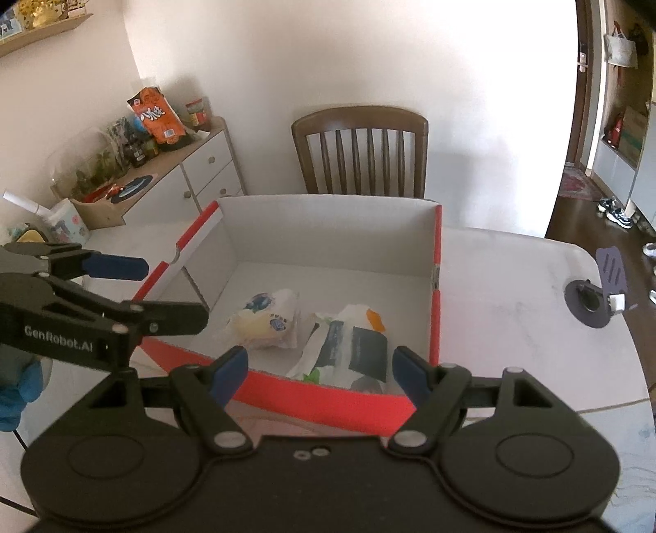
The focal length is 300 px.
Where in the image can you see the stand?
(597, 292)

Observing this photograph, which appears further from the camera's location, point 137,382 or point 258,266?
point 258,266

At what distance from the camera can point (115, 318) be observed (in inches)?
4.75

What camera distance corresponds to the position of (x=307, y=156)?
0.98m

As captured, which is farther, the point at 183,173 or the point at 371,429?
the point at 183,173

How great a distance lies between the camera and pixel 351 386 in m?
0.23

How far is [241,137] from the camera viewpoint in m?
1.04

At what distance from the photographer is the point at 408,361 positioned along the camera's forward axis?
4.44 inches

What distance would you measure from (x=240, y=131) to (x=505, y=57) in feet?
3.18

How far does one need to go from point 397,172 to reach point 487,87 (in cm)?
44.3

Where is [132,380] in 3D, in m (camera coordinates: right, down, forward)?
(-0.055, 0.028, 0.073)

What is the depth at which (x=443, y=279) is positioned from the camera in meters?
0.35

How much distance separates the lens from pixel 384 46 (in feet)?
2.31

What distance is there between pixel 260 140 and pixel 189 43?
48.9cm

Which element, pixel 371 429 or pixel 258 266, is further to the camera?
pixel 258 266

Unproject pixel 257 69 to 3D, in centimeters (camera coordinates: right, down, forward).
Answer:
(-21.1, -71.7, 83.0)

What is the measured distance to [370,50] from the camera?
723 mm

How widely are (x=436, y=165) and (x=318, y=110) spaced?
1.483 feet
